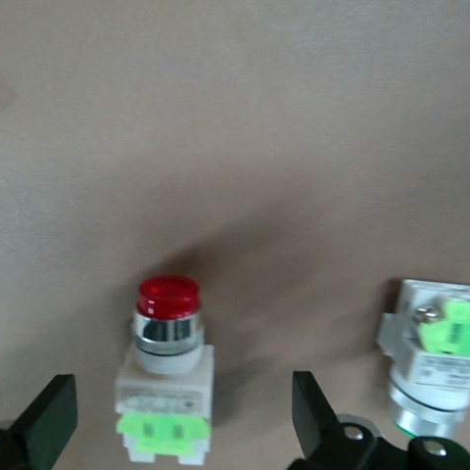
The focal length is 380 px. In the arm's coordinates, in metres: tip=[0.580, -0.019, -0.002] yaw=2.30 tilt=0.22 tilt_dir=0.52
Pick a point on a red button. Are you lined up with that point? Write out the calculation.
Red button: pixel (164, 362)
Where the gripper would land: (185, 382)
Offset right in the image ≈ -0.005 m
Offset up in the image ≈ 0.021 m
Image right, in the arm's axes = (cos(yaw), sin(yaw)) = (cos(2.30), sin(2.30)) = (-0.666, 0.746)
Image up, in the arm's axes = (-sin(yaw), cos(yaw)) = (-0.746, -0.666)
Move = offset right × image right + offset up × image up = -0.005 × (-0.666, 0.746) + 0.021 × (-0.746, -0.666) = (-0.012, -0.018) m
Goal = tip + move = (0.580, -0.019) + (-0.012, -0.018) = (0.568, -0.037) m
Distance to move = √((-0.012)² + (-0.018)²) = 0.022 m
Lined up (within 0.02 m)? 0.022 ≥ 0.02, so no
